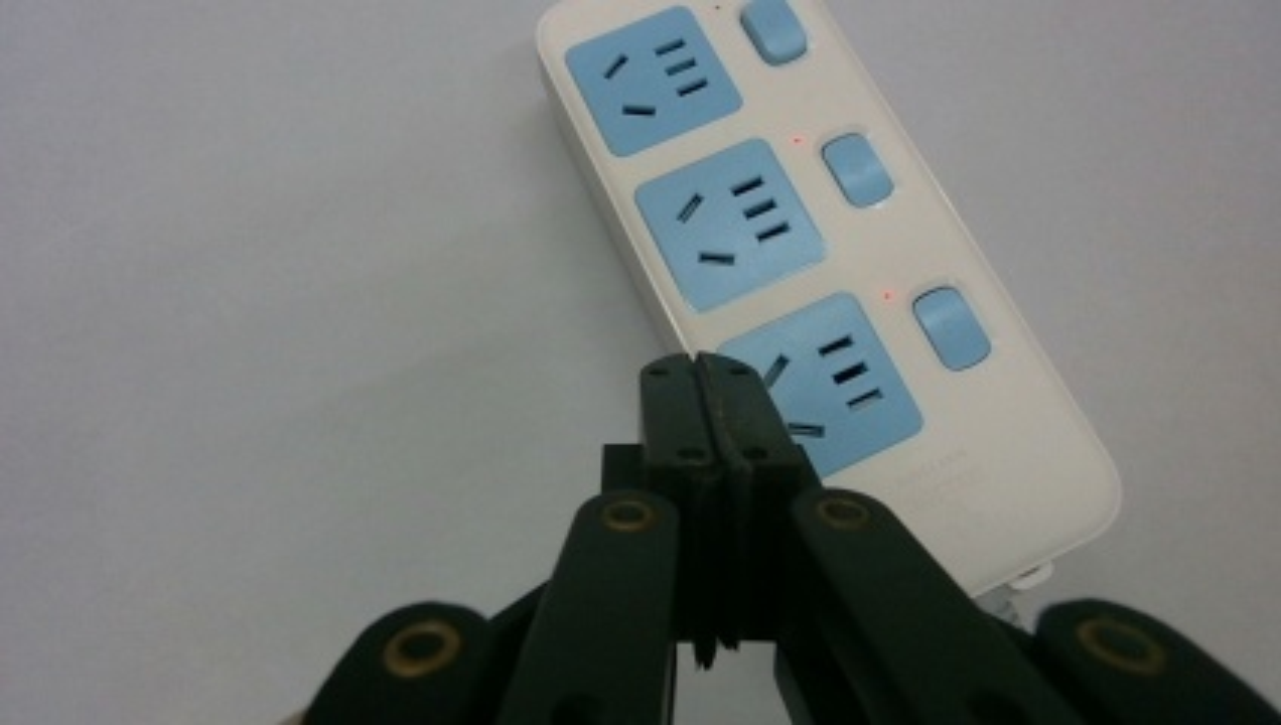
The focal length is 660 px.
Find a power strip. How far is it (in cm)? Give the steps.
Location: (802, 255)
Opposite edges: (700, 349), (943, 195)
Apparent span = sqrt((943 - 700)^2 + (349 - 195)^2) = 288 px
Real span: about 6.6 cm
Distance = focal length * real span / apparent span = 660 * 6.6 / 288 = 15.1 cm
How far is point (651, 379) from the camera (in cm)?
10.9
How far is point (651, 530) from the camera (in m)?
0.070
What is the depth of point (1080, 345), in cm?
17.0
